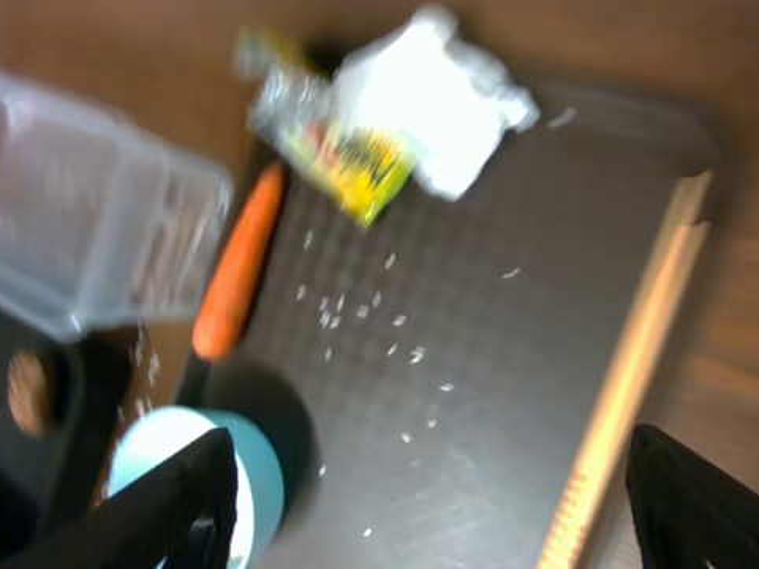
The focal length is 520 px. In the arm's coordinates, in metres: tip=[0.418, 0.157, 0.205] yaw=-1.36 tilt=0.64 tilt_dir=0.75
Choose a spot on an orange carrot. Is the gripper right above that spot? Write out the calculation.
Orange carrot: at (231, 286)
Spot straight below the gripper: (568, 383)
Error right in the image ~ -0.217 m
Error up in the image ~ 0.057 m
Image right, in the arm's axes = (cos(yaw), sin(yaw)) = (cos(-1.36), sin(-1.36)) = (0.209, -0.978)
Image up, in the arm's axes = (-sin(yaw), cos(yaw)) = (0.978, 0.209)
Move = error right * image right + error up * image up = -0.217 * (0.209, -0.978) + 0.057 * (0.978, 0.209) = (0.010, 0.224) m
Goal = tip + move = (0.418, 0.157) + (0.010, 0.224) = (0.428, 0.381) m
Length of the move = sqrt(0.010**2 + 0.224**2) = 0.224 m
Lined up (within 0.02 m)? 0.224 >= 0.02, so no
